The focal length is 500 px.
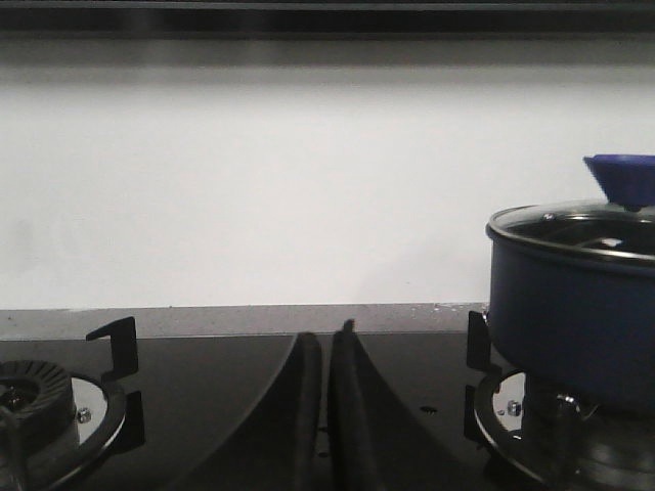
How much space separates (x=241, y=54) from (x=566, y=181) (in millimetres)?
396

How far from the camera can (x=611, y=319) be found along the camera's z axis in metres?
0.264

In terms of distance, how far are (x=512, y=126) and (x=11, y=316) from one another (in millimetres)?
611

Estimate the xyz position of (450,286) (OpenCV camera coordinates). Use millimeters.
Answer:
(149, 75, 612)

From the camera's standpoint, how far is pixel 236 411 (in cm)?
39.3

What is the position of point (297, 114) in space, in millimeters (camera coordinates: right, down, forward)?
(-34, -124, 563)

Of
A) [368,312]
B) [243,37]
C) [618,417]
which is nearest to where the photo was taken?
[618,417]

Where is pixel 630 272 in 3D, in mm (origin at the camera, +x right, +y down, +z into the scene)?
(150, 23, 253)

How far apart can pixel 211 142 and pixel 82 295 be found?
24.1cm

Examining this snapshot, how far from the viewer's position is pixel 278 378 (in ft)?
0.280

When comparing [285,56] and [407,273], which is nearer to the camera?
[285,56]

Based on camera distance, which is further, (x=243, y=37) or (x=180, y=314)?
(x=180, y=314)

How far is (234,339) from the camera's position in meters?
0.516

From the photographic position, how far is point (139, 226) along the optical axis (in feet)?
1.922

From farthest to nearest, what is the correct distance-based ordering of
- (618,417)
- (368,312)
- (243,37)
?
1. (368,312)
2. (243,37)
3. (618,417)

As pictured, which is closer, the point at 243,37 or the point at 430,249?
the point at 243,37

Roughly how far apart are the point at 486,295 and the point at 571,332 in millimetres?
343

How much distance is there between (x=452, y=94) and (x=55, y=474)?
19.57 inches

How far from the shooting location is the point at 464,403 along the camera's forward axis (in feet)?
1.302

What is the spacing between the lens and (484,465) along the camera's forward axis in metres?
0.326

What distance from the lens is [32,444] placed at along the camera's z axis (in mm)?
327

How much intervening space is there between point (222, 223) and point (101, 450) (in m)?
0.290

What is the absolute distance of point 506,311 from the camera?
0.323m
